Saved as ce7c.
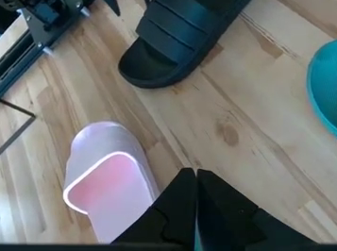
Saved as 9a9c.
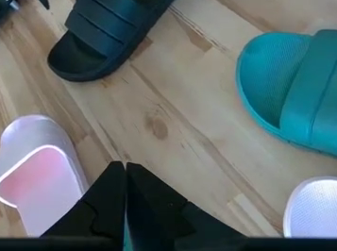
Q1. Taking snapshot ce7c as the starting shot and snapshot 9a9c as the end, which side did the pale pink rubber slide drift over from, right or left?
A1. right

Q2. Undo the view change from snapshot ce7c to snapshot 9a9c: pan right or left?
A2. left

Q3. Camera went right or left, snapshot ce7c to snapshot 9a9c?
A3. right

